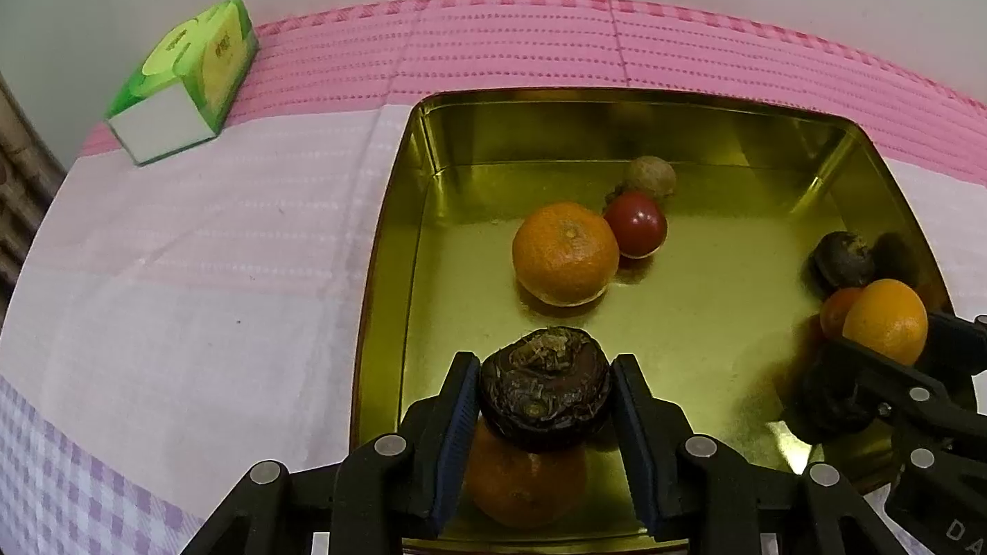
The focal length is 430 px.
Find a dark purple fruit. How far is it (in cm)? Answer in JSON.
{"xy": [546, 386], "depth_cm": 10.4}
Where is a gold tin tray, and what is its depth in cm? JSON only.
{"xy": [715, 317], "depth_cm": 17.6}
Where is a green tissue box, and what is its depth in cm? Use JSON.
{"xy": [188, 114], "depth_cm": 21.2}
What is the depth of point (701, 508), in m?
0.062
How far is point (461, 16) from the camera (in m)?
0.302
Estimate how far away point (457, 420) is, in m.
0.091
